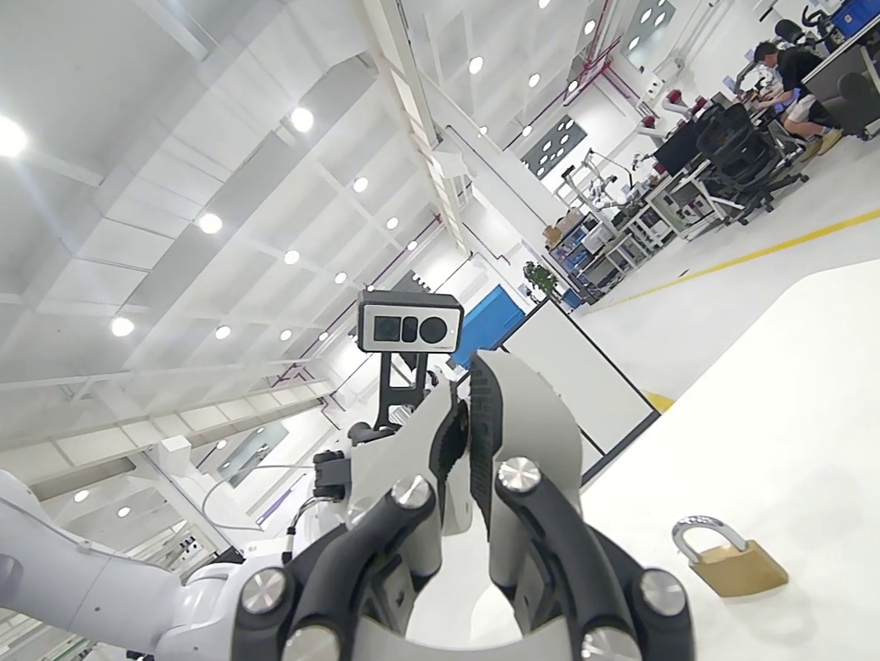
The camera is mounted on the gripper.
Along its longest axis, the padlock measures 63 millimetres.
